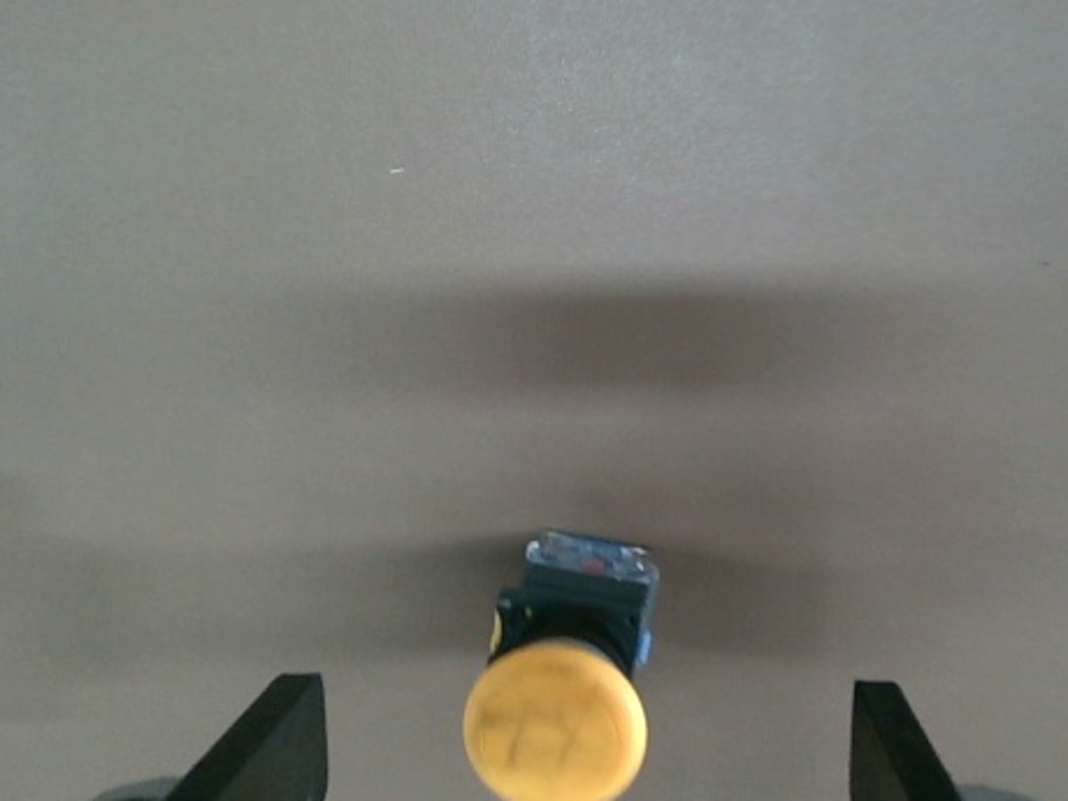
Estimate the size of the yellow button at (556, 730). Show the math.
Physical size ≈ 3.8 cm
Edge pixels: (492, 666), (618, 792)
Size in pixels = √((618 − 492)² + (792 − 666)²) = 178 px
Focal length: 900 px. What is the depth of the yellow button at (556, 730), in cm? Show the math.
Depth = focal length × physical size ÷ size in pixels = 900 × 3.8 ÷ 178 = 19.2 cm
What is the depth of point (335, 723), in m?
0.274
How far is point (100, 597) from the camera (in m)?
0.267
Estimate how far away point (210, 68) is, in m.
0.240
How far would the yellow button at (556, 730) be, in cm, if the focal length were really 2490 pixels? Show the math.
Depth = focal length × physical size ÷ size in pixels = 2490 × 3.8 ÷ 178 = 53.2 cm
